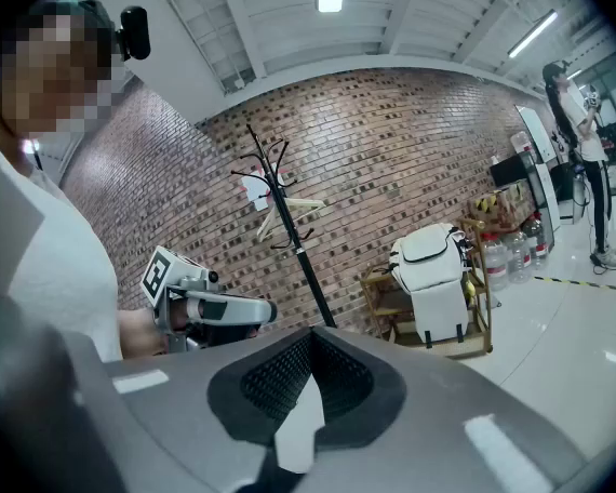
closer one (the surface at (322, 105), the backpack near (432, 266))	The backpack near (432, 266)
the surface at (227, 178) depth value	121.7 centimetres
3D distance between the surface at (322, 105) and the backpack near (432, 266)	150.4 centimetres
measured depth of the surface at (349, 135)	116.2 centimetres
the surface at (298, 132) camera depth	117.9 centimetres
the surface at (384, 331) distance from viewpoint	114.7 centimetres
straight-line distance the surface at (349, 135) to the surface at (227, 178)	105.7 centimetres
